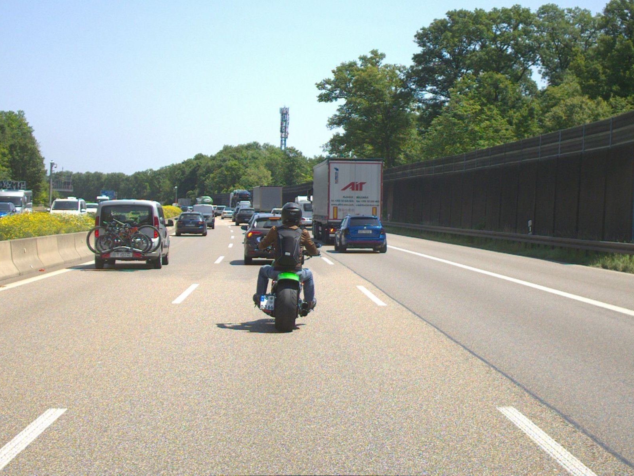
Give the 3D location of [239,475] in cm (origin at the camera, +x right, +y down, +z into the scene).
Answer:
(-45, 136, 783)

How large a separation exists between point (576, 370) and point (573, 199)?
41.2 metres

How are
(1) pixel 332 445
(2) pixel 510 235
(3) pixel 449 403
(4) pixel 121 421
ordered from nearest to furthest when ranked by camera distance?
(1) pixel 332 445
(4) pixel 121 421
(3) pixel 449 403
(2) pixel 510 235

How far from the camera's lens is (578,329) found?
18.0m

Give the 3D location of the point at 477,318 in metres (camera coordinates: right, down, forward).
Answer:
(2.32, 1.15, 19.61)

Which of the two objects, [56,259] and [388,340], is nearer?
[388,340]

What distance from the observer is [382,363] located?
1376cm

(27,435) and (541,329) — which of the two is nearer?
(27,435)

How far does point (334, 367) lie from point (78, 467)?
554cm

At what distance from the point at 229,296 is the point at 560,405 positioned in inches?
535

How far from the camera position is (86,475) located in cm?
785

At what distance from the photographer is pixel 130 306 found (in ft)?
70.0

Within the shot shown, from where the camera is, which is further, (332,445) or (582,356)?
(582,356)

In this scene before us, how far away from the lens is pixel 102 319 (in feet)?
61.2

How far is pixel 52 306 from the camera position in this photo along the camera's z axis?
21.3 m

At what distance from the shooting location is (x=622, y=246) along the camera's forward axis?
40.7 metres

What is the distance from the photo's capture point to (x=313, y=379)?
40.4 feet

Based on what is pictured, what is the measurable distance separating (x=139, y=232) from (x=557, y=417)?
25081 mm

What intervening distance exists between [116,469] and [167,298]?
1568 cm

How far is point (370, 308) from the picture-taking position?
21607 millimetres

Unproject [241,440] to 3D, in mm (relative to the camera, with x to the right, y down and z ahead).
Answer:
(-497, 1333, 8990)

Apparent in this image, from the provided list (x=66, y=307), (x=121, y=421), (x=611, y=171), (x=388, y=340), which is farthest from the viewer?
(x=611, y=171)

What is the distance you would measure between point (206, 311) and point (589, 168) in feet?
108
